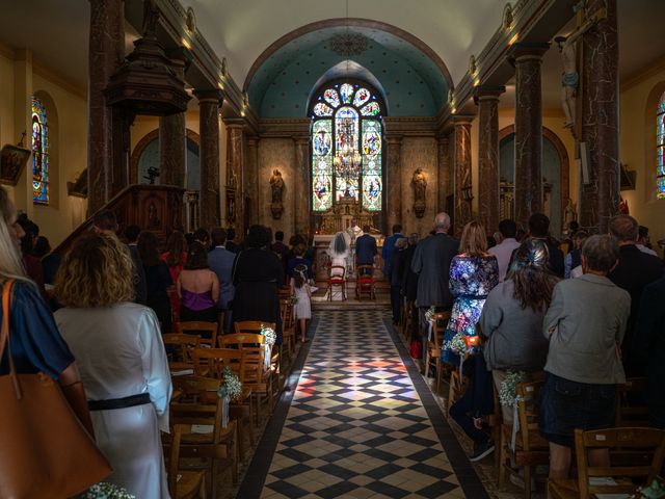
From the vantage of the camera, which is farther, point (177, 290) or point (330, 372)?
point (330, 372)

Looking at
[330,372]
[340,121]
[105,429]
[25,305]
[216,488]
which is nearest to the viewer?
[25,305]

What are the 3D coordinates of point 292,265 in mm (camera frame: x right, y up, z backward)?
(-685, -276, -11102)

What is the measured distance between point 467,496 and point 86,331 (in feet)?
10.0

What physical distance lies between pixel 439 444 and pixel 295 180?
19.8m

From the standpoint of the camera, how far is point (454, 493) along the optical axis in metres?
4.73

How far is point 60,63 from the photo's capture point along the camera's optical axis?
16.0 metres

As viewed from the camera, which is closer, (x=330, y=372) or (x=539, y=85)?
(x=330, y=372)

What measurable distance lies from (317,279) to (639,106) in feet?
33.9

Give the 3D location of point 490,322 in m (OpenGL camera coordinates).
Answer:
(1.11, -0.51, -4.53)

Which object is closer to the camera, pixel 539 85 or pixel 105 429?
pixel 105 429

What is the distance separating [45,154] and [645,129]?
52.4 ft

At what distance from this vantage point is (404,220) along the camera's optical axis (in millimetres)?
24797

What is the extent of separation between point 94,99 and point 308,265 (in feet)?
15.3

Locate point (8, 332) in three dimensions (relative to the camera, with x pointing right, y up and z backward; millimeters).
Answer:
(-1014, -259, -2031)

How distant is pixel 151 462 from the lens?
296 centimetres

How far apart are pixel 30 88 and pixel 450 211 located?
1394 centimetres

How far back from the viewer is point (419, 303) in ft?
26.3

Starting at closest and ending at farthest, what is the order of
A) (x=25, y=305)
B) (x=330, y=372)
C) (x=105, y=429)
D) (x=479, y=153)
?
(x=25, y=305) → (x=105, y=429) → (x=330, y=372) → (x=479, y=153)

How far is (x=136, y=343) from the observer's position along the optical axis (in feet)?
9.67

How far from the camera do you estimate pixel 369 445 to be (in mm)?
5848

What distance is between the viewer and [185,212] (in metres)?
16.1

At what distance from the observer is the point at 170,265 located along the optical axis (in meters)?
7.20
